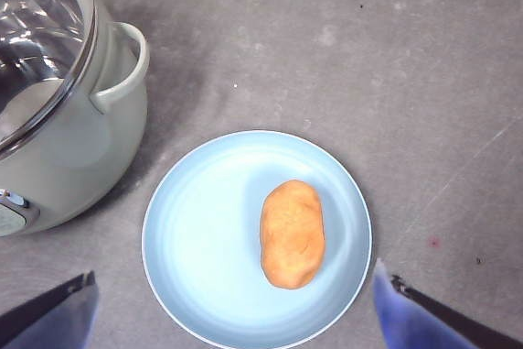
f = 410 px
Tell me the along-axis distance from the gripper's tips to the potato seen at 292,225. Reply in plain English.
Only counting the approach direction, the potato seen at 292,225 is forward of the fingertip plane by 17.9 cm.
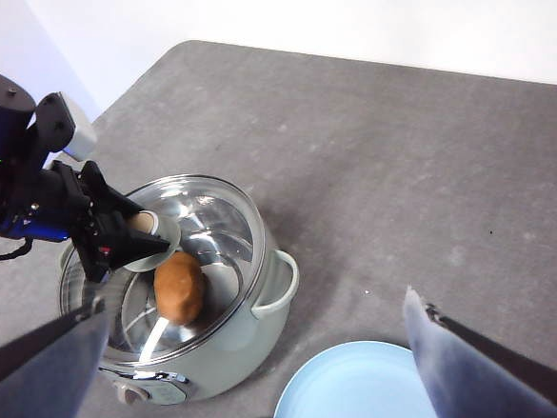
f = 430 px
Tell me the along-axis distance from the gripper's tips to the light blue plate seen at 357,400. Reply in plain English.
Only counting the approach direction, the light blue plate seen at 357,400 is forward of the fingertip plane by 24.5 cm.
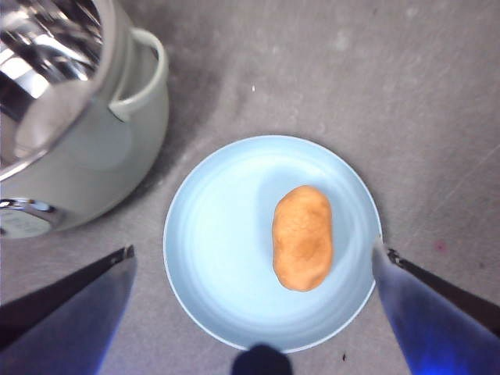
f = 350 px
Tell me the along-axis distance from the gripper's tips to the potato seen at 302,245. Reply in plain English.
Only counting the approach direction, the potato seen at 302,245 is forward of the fingertip plane by 13.2 cm.
